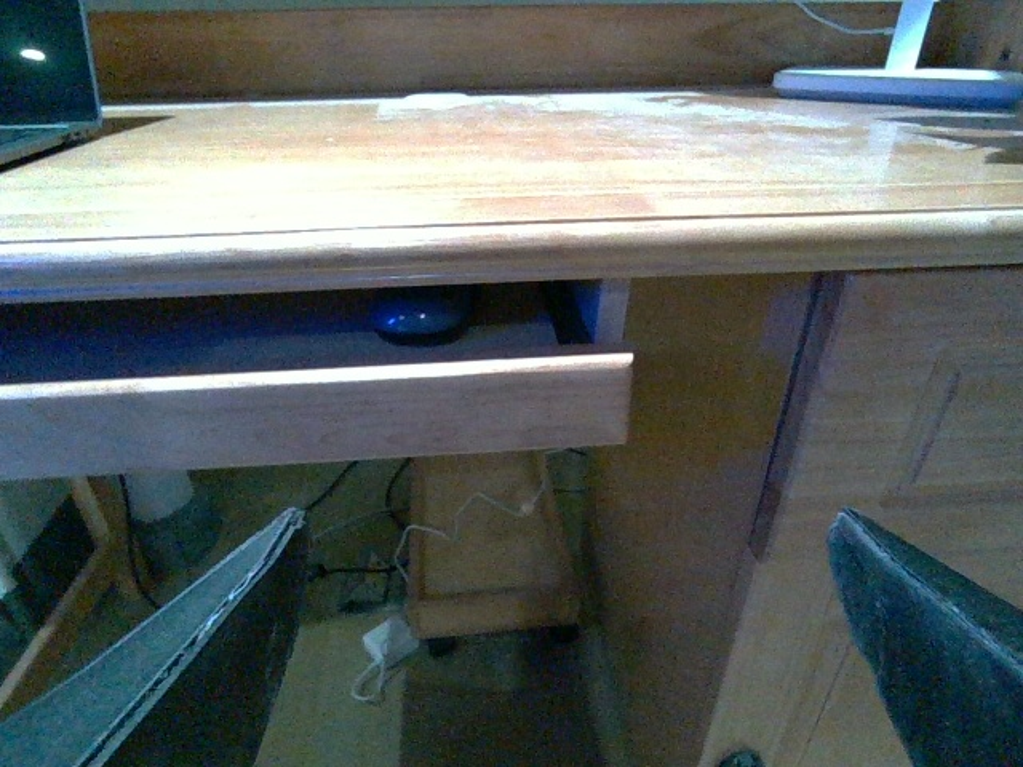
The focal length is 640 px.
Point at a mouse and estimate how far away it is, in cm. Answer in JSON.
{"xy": [427, 315], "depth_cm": 29.5}
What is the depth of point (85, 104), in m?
0.462
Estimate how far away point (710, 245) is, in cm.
27.5
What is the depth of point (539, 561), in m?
0.989
